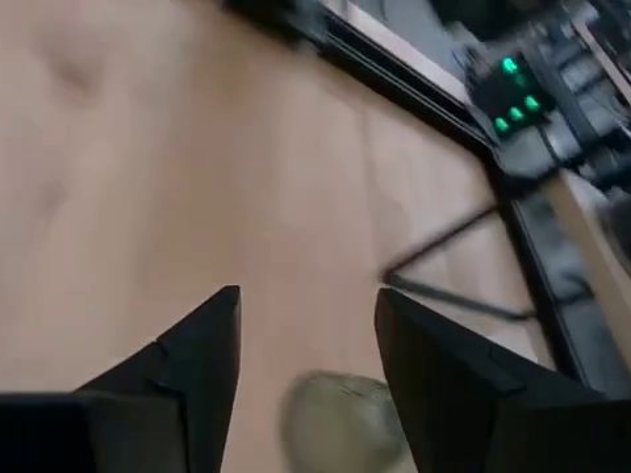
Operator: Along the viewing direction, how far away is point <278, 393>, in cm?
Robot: 24.1
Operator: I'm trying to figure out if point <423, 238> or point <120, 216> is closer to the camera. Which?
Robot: point <120, 216>
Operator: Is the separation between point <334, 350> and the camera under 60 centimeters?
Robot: yes
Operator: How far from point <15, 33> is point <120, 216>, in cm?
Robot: 13.6
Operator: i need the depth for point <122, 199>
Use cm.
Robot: 23.6
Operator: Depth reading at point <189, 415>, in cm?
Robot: 6.1
